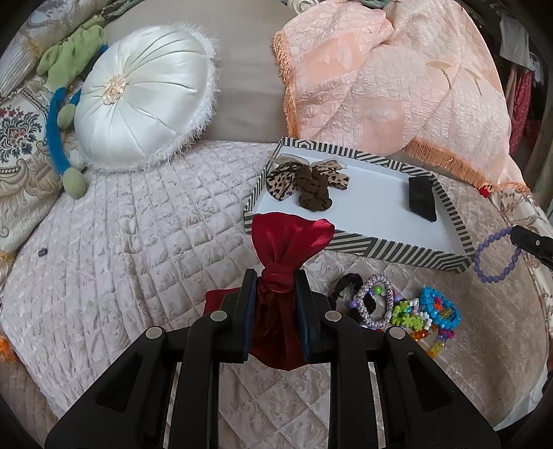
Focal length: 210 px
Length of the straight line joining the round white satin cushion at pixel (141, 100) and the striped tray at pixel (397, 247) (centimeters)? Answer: 47.9
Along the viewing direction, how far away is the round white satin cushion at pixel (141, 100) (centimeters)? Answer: 29.5
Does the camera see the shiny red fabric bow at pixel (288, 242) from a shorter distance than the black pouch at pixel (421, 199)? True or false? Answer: true
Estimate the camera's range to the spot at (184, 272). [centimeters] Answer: 21.6
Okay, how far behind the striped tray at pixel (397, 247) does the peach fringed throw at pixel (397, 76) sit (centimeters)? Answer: 11.7
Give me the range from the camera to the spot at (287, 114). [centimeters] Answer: 39.7
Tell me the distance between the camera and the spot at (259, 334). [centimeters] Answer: 10.1
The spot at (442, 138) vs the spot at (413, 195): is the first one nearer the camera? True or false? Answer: false
